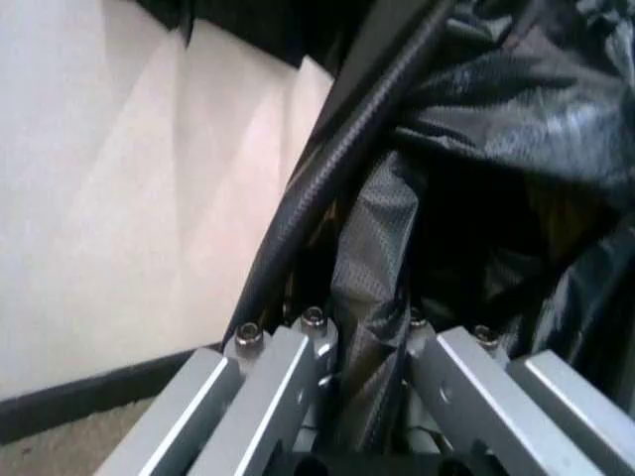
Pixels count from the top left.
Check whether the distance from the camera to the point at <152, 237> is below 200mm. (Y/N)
N
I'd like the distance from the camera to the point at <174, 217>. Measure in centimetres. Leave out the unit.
39.3
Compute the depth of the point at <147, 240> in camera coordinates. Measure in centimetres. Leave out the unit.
38.6
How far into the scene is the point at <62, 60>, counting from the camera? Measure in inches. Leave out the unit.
11.2
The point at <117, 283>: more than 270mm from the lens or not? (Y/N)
Y
